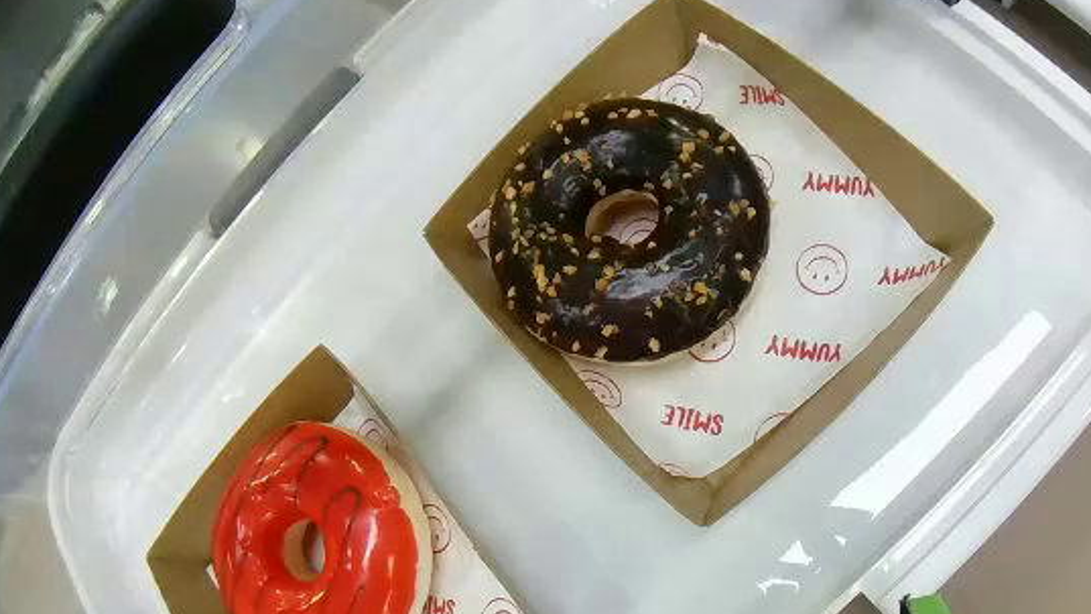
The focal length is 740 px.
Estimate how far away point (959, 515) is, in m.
0.202
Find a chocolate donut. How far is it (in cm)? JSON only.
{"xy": [600, 297], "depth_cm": 21.9}
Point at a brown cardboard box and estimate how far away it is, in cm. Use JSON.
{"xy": [655, 43], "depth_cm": 24.0}
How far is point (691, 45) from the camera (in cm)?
24.2
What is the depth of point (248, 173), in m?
0.291
